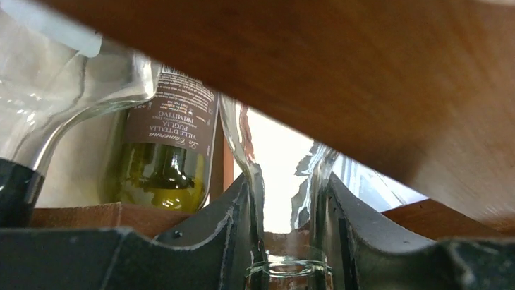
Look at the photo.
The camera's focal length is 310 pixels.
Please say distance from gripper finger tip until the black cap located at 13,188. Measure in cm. It measures 10.2 centimetres.
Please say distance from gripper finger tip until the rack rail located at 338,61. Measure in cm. It measures 11.2 centimetres.
